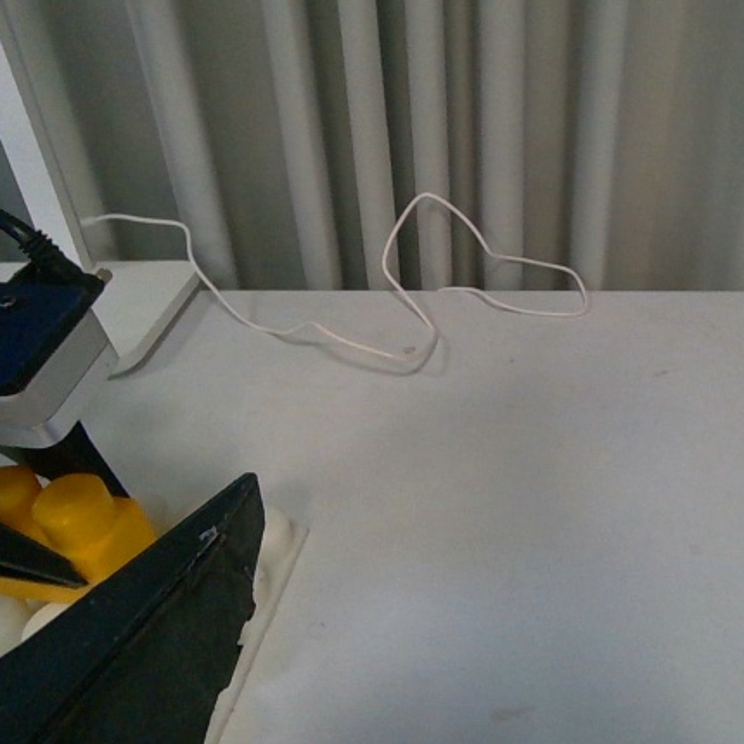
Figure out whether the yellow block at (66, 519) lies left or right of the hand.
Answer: left
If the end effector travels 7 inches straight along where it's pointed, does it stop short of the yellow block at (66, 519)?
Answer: no
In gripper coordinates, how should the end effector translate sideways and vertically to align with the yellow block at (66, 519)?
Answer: left: 6.4 inches and down: 4.7 inches
